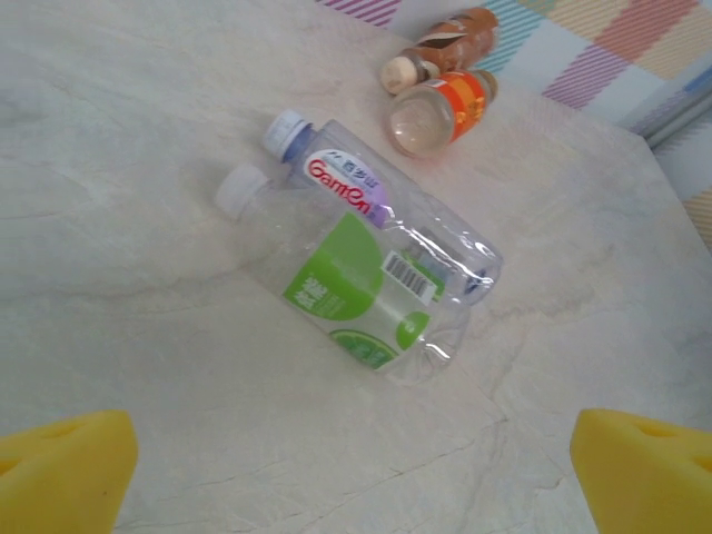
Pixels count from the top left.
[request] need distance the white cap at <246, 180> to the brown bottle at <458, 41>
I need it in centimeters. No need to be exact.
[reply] 31 centimetres
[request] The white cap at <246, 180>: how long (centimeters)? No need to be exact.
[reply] 3 centimetres
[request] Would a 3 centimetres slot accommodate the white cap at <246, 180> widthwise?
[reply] yes
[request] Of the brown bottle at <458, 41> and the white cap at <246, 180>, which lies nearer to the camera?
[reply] the white cap
